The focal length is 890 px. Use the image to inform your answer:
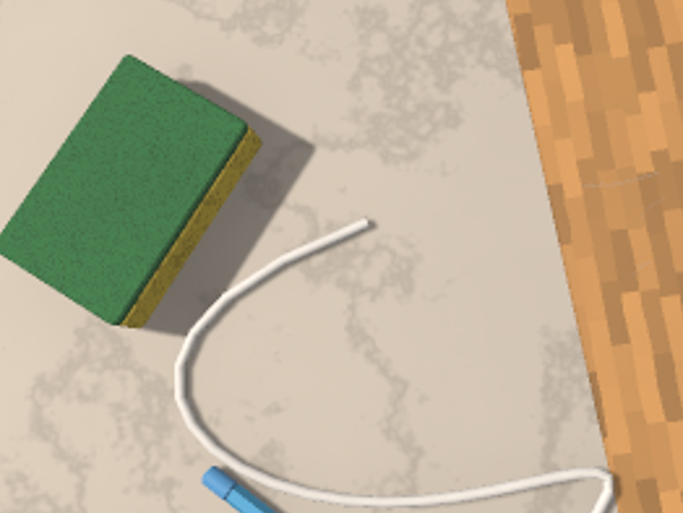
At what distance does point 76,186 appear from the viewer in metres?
0.38

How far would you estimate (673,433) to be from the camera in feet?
1.17

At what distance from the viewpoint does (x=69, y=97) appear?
41.7cm

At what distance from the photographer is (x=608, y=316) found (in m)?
0.37

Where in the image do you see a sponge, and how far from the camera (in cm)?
(129,194), 37.4 cm

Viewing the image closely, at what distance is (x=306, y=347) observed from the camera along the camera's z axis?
38.5 centimetres

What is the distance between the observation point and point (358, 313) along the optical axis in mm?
383

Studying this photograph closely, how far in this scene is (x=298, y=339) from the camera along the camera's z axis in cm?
38.6

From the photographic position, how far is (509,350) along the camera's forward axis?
14.61 inches
